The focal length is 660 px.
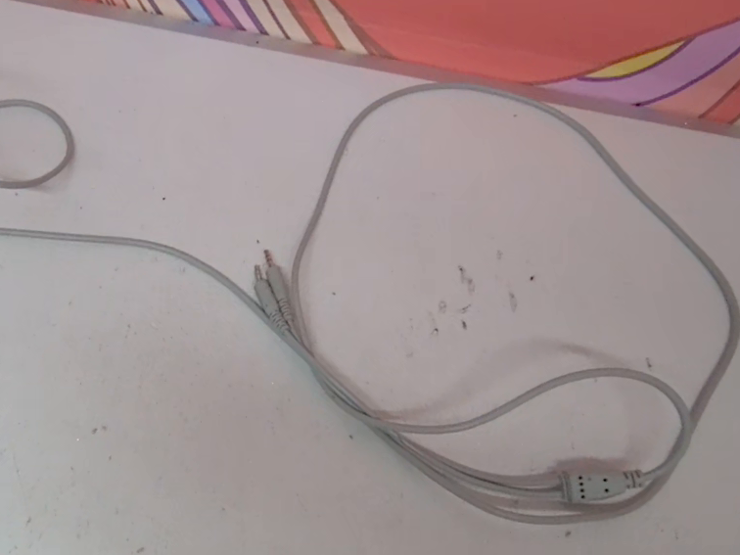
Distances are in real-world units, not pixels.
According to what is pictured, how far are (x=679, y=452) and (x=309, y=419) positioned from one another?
0.184 meters

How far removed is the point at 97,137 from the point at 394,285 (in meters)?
0.209

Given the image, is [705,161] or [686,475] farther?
[705,161]

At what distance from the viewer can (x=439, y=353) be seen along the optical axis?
39.7cm

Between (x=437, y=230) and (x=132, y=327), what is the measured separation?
7.70 inches

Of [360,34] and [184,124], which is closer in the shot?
[184,124]

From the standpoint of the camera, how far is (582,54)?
556 millimetres

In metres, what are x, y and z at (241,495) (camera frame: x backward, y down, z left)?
(-0.317, 0.101, 0.061)

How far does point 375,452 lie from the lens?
0.352 metres

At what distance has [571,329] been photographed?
43.0 cm

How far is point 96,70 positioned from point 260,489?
30.3 cm

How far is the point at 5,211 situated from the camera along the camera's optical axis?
0.368 meters

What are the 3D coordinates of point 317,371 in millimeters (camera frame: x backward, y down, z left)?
(-365, 47, 28)

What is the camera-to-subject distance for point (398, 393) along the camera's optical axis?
0.376 metres

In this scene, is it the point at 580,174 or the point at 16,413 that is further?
the point at 580,174

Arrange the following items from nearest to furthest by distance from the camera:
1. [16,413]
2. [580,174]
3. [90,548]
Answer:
[90,548] → [16,413] → [580,174]

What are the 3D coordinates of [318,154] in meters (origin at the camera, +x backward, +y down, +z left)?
(-0.459, -0.074, 0.037)

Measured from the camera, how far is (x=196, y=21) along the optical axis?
531mm

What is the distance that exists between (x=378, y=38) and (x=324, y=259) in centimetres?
20.6

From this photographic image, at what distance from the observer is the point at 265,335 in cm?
37.2

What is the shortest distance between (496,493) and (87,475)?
0.671 ft

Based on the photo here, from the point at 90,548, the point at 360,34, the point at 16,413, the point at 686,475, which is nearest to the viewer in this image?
the point at 90,548

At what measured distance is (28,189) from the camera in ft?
1.254
